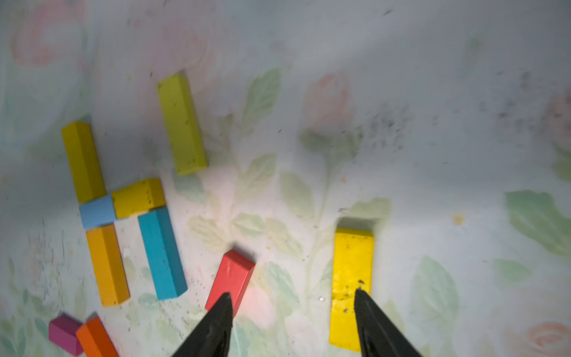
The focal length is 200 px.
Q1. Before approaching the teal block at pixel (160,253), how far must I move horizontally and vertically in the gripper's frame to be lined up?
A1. 13.7 cm left; 7.3 cm down.

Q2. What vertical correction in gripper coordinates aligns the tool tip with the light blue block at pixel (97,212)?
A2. 4.9 cm down.

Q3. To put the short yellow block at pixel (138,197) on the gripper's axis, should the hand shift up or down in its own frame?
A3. Down.

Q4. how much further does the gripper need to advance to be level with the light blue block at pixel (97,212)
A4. Approximately 13.5 cm.

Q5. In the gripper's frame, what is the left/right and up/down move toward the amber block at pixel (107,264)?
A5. 21.8 cm left; 10.2 cm down.

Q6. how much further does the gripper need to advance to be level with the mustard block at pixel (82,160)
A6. Approximately 16.2 cm.

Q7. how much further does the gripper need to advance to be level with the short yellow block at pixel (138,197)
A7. Approximately 12.6 cm.

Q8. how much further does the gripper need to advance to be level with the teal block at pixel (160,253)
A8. Approximately 9.7 cm.

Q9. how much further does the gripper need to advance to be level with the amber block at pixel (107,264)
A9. Approximately 11.1 cm.

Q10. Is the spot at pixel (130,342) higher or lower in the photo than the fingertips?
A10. Lower.

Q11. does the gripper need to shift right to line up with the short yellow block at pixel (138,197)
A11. no

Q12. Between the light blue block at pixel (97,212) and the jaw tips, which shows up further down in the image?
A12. The jaw tips.

